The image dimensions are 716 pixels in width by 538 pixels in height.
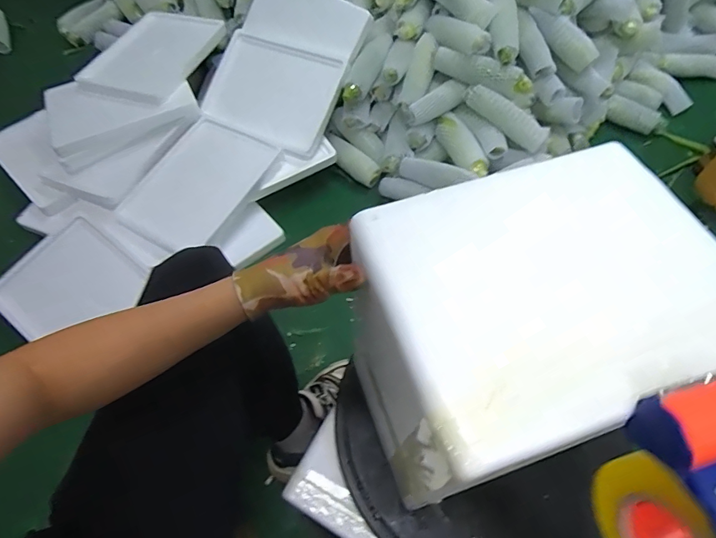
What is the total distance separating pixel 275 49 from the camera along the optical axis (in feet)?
3.771

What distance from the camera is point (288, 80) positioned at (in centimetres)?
113.4

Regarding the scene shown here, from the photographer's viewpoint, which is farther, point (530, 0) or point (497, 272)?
point (530, 0)

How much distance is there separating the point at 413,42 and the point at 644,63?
0.744 meters

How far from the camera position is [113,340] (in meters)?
0.379

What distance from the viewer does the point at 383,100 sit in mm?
1170

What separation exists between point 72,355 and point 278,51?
39.75 inches

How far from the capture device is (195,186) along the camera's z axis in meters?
1.059

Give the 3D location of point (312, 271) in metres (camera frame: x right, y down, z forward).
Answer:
(-0.039, 0.002, 0.372)

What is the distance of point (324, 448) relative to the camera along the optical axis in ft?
1.971

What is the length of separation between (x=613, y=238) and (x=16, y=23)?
6.001 feet

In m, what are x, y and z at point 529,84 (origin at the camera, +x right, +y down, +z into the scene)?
(0.407, -0.436, 1.044)

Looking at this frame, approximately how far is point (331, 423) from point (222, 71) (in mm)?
983

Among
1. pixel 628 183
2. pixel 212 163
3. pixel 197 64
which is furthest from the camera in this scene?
pixel 197 64

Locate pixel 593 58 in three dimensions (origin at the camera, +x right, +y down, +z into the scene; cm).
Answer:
(57.5, -51.6, 107.8)

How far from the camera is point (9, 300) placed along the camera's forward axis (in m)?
0.927

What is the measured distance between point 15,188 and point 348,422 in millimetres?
1081

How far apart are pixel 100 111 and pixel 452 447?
1153 mm

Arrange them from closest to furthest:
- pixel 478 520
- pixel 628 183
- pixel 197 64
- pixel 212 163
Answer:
pixel 628 183, pixel 478 520, pixel 212 163, pixel 197 64

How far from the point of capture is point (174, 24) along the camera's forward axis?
47.09 inches

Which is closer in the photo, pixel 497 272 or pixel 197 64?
pixel 497 272

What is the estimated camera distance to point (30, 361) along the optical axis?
0.355 meters

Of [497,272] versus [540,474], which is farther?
[540,474]
